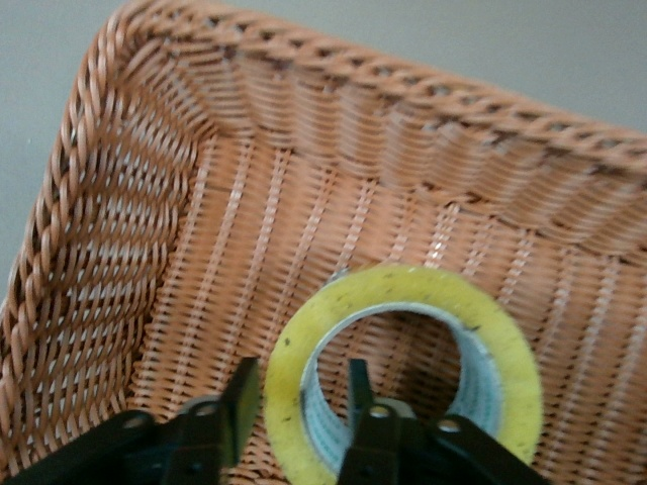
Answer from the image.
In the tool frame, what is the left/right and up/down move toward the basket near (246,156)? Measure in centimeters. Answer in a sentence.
To line the gripper up with the basket near (246,156) in its own frame, it should move 3.4 cm to the left and 10.7 cm up.

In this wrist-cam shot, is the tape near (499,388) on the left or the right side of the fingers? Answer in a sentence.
For alignment with the tape near (499,388), the direction of travel is right.

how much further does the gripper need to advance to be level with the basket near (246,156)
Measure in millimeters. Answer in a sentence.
The forward distance from the fingertips along the approach axis to the basket near (246,156) is 59 mm.

